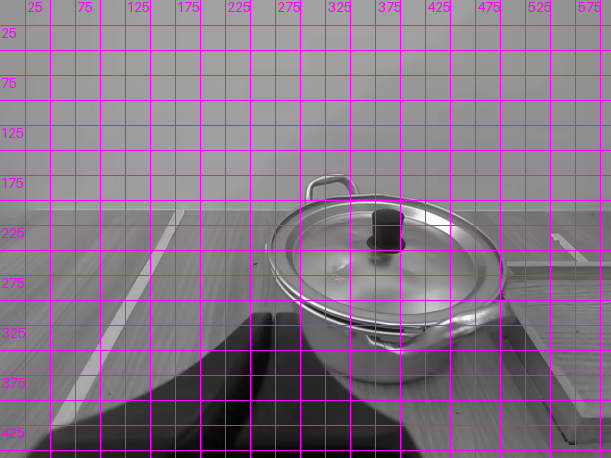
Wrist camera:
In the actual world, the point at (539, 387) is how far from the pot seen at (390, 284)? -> 128mm.
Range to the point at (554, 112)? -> 437mm.
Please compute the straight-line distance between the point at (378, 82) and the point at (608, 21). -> 237mm.
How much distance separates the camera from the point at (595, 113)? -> 438mm.
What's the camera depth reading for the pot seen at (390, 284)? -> 252mm.
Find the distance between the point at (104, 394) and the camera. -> 266mm.
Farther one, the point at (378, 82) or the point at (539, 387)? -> The point at (378, 82).
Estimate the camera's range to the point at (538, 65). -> 411mm.
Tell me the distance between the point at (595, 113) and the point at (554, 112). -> 49mm.
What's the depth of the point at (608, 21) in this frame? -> 389mm.
